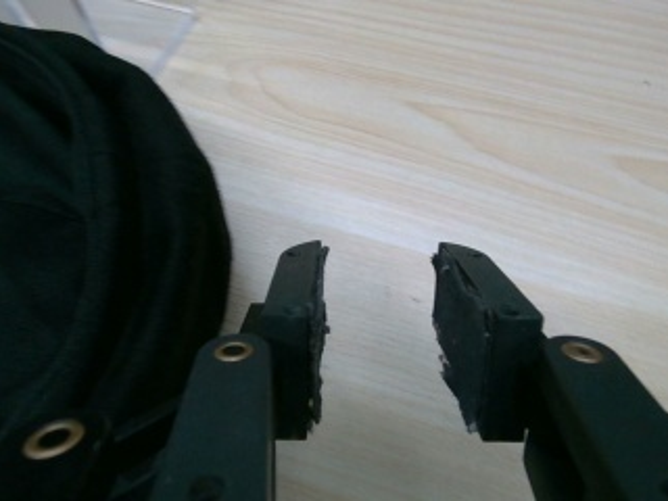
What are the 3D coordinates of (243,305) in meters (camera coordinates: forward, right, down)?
(0.153, -0.030, 0.019)

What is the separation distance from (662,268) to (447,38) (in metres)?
0.136

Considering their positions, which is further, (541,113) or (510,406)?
(541,113)

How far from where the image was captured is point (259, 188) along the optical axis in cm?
17.6

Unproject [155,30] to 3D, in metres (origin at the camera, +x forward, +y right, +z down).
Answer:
(0.219, -0.086, -0.106)

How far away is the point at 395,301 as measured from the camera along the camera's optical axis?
0.503 feet

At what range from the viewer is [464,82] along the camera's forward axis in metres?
0.200

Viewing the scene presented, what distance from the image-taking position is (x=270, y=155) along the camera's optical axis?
0.601ft

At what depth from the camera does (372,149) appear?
0.601 feet

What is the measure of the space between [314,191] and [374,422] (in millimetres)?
86

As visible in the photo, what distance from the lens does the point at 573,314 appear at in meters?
0.150

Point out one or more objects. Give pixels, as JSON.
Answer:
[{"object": "hat", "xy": [32, 259]}]

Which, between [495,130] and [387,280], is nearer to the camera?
[387,280]

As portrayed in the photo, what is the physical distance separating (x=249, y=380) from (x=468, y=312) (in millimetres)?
40

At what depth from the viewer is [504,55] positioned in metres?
0.208

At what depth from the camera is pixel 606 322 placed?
5.86 inches

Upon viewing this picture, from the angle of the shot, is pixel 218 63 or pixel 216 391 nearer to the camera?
pixel 216 391

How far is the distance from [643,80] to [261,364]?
220 mm
